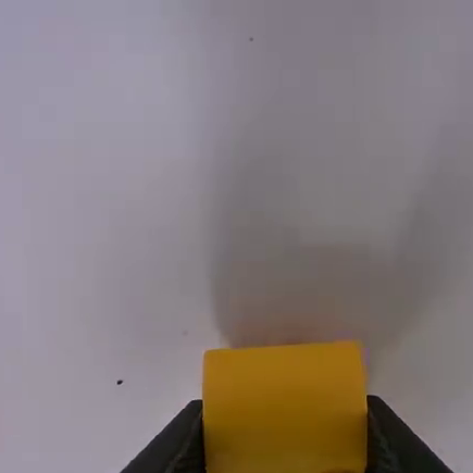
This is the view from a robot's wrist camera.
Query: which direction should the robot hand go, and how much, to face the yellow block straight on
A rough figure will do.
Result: Correction is 1 mm to the left and 15 mm up.
